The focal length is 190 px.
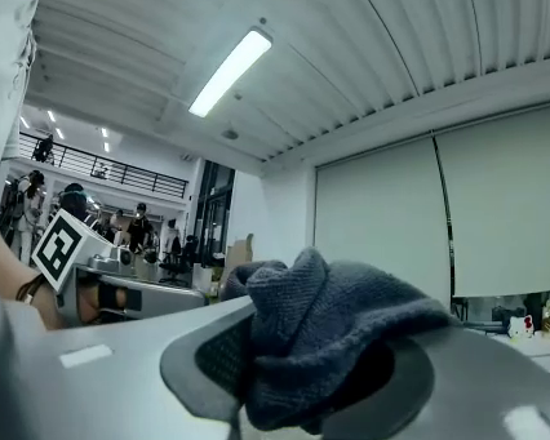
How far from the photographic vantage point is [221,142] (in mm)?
3188

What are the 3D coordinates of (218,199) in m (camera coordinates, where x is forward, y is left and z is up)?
(6.151, 1.789, 0.637)

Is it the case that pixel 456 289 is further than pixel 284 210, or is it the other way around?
pixel 284 210

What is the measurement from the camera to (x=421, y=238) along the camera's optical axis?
5.760 ft

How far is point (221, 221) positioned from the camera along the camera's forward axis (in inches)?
226.74

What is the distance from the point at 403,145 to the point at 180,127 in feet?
10.442

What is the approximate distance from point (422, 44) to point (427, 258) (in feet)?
6.978

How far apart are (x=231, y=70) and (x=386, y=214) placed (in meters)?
2.203

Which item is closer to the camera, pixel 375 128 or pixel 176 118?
pixel 375 128

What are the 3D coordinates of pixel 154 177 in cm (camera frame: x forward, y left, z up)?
(765.0, 514.1, 169.3)

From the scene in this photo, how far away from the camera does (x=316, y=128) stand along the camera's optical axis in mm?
2567

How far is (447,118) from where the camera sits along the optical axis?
1.443 meters

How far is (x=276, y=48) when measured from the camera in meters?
1.385

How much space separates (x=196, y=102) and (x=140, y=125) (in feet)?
4.619

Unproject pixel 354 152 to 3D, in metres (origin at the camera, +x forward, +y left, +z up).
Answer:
(2.494, -1.110, 0.949)

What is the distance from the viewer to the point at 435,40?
0.912 metres

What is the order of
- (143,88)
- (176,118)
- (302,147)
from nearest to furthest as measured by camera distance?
(143,88) → (176,118) → (302,147)

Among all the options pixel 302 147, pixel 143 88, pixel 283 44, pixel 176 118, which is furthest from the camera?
pixel 302 147

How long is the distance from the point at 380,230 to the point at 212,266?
12.329 feet

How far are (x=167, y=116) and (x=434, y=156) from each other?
3.451 m

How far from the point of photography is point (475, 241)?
1.296 meters

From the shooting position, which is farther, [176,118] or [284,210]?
[284,210]

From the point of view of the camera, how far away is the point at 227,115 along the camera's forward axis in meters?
2.433
